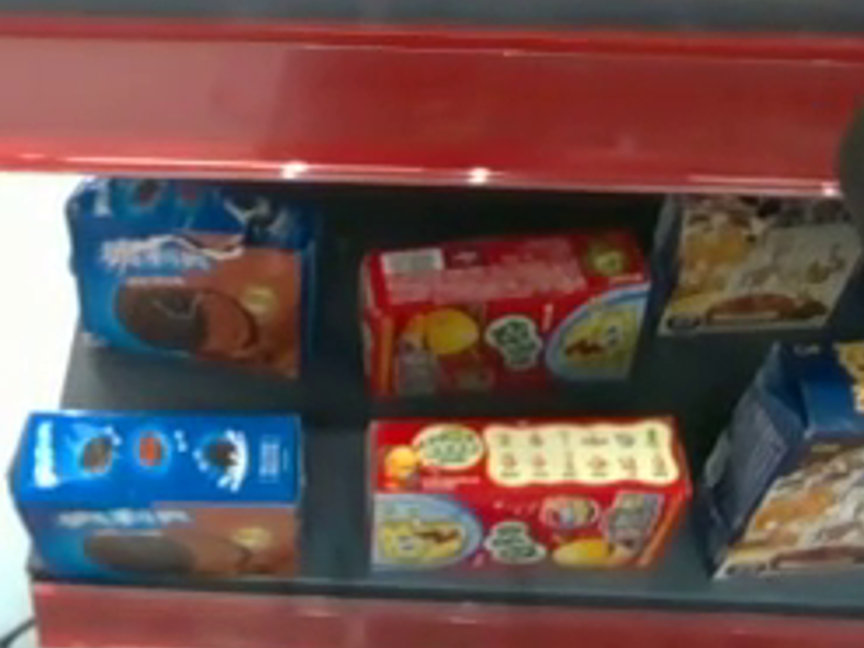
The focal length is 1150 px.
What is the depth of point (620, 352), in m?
0.616
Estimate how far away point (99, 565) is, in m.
0.570
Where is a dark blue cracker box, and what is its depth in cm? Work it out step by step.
Pixel: (155, 495)
Opposite edges: (15, 497), (299, 497)
Size in the image = 299 - 15 = 284 px
Actual size ≈ 13.2 cm
Distance from the camera = focal length · actual size / size in the image = 1150 · 13.2 / 284 = 53.5 cm
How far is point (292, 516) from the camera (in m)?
0.535
